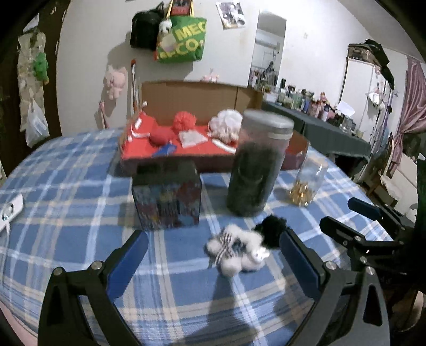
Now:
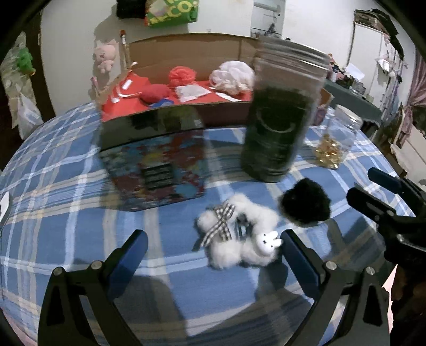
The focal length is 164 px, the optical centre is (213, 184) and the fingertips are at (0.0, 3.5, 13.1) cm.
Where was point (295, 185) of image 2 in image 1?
[263, 220]
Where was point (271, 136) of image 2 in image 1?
[247, 185]
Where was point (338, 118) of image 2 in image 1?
[309, 164]
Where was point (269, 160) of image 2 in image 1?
[246, 201]
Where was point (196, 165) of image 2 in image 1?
[194, 203]
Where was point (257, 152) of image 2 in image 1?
[237, 196]
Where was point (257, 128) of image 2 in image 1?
[237, 178]
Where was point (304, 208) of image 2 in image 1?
[269, 236]
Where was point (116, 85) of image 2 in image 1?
[131, 124]
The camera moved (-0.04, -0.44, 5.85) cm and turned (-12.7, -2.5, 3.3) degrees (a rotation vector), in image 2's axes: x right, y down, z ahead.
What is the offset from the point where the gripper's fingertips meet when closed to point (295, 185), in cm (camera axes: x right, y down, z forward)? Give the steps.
In image 1: (263, 220)
Lens distortion: too large to triangulate
Depth ≈ 12.7 cm
Right of the camera ≈ 7.0 cm
Down from the camera ≈ 0.1 cm
From the fingertips = (right, down, depth) - fingertips = (7.0, 0.1, 12.7) - (0.0, 3.5, 13.1) = (7.0, -3.4, -0.4) cm
Would closing now pinch that exact spot? no
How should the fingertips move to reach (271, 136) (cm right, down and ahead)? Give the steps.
In image 1: (247, 185)
Lens distortion: too large to triangulate
Depth ≈ 11.8 cm
Right of the camera ≈ 4.6 cm
Down from the camera ≈ -3.8 cm
From the fingertips = (right, down, depth) - fingertips = (4.6, -3.8, 11.8) - (0.0, 3.5, 13.1) = (4.6, -7.3, -1.3) cm
Would closing now pinch that exact spot? no
